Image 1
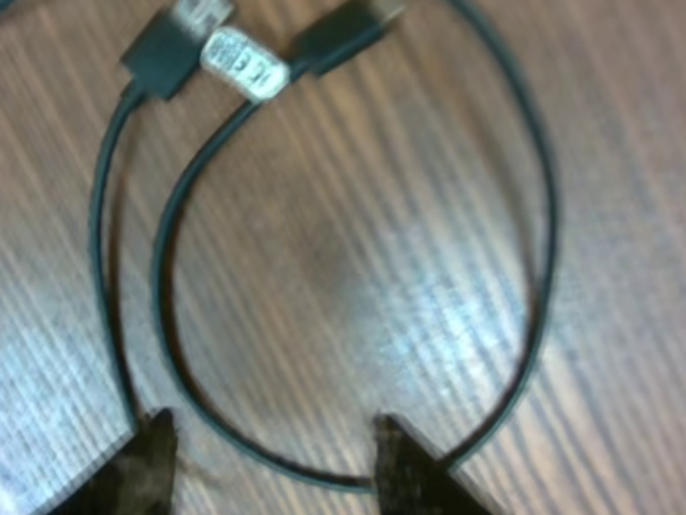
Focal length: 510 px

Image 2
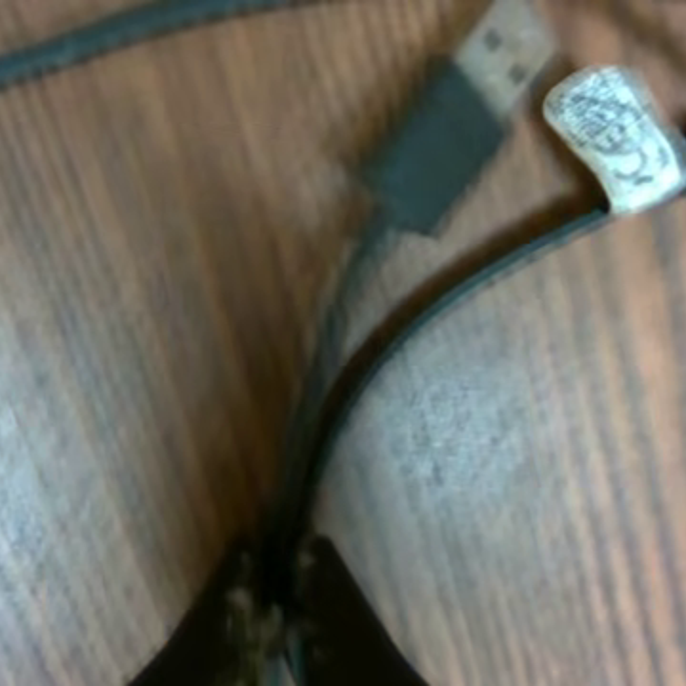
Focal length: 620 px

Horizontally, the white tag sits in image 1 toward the left.
